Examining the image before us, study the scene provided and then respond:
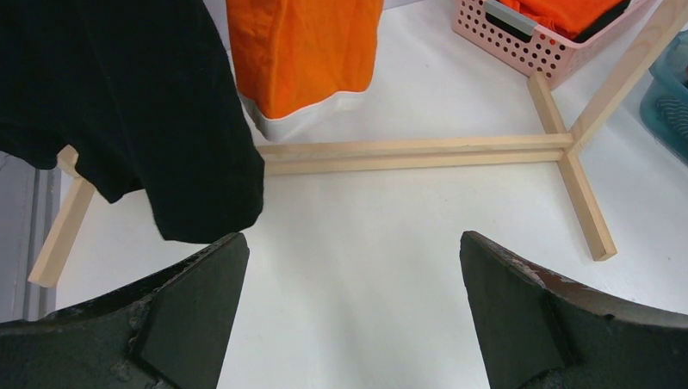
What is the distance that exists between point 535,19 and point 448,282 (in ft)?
1.223

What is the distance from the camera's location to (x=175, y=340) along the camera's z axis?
0.300 ft

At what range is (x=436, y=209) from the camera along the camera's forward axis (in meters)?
0.430

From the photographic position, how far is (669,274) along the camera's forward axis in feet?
1.233

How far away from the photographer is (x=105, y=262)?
0.419 metres

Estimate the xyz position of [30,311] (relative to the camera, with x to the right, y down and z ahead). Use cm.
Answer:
(-35.4, 13.3, 43.0)

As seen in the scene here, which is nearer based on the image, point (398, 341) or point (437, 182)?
point (398, 341)

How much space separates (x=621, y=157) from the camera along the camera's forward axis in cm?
45.4

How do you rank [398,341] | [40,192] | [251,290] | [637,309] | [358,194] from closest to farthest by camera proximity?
[637,309] < [398,341] < [251,290] < [358,194] < [40,192]

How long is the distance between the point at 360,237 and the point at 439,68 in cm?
29.9

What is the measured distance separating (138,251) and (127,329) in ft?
1.310

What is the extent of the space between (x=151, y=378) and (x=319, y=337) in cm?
30.3

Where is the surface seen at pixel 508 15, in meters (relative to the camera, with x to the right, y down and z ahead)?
(0.223, -0.243, 0.491)

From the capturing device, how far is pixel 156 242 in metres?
0.428

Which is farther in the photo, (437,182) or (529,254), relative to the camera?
(437,182)

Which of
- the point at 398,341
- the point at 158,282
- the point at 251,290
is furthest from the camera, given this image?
the point at 251,290

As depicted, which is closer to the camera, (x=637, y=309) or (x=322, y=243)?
(x=637, y=309)

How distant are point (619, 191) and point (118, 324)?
0.517 m

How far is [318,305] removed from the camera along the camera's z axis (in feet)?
1.253

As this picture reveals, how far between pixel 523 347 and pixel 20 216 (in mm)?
616

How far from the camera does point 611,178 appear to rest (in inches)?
17.24

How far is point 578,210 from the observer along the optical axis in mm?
416

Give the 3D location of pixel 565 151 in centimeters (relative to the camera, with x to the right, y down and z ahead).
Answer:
(27.4, -5.4, 44.7)
